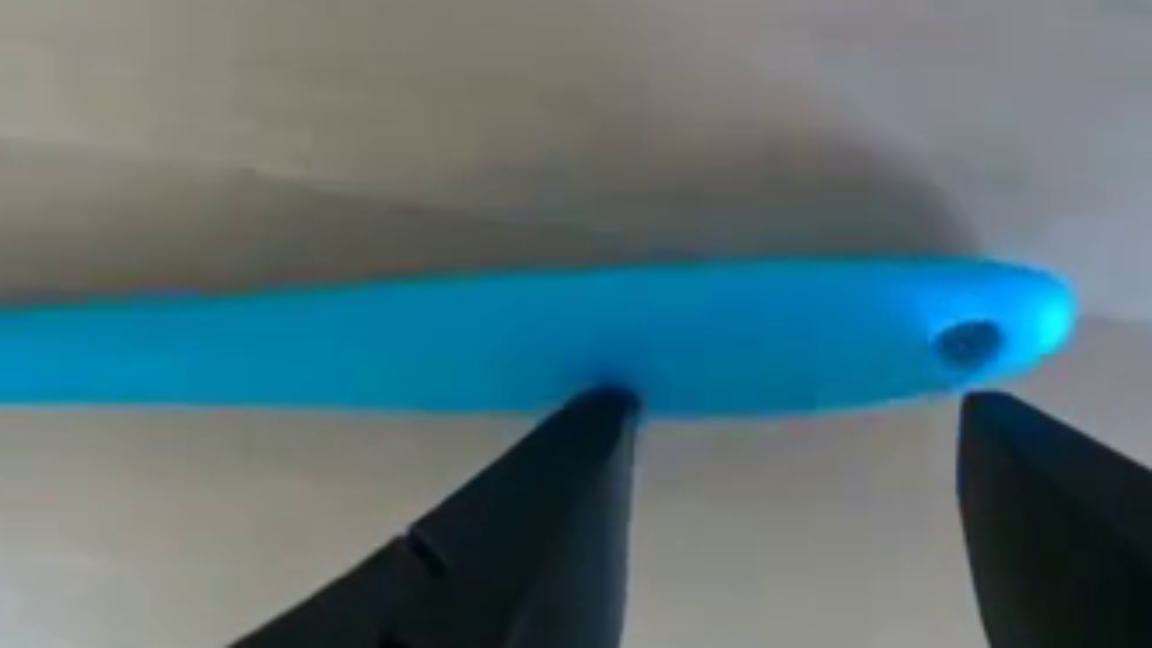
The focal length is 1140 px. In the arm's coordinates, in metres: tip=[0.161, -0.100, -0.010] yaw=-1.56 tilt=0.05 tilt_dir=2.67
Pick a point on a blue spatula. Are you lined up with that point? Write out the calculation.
Blue spatula: pixel (285, 341)
Spot straight below the gripper: (809, 444)
Offset right in the picture ≈ -0.049 m
Offset up in the picture ≈ 0.012 m
Picture right, in the arm's axes = (cos(yaw), sin(yaw)) = (cos(-1.56), sin(-1.56)) = (0.011, -1.000)
Picture up, in the arm's axes = (-sin(yaw), cos(yaw)) = (1.000, 0.011)
Move = offset right × picture right + offset up × picture up = -0.049 × (0.011, -1.000) + 0.012 × (1.000, 0.011) = (0.011, 0.049) m
New position = tip + move = (0.161, -0.100) + (0.011, 0.049) = (0.172, -0.051) m
Distance to move = √(0.011² + 0.049²) = 0.050 m
Lined up (within 0.02 m)? 0.050 ≥ 0.02, so no
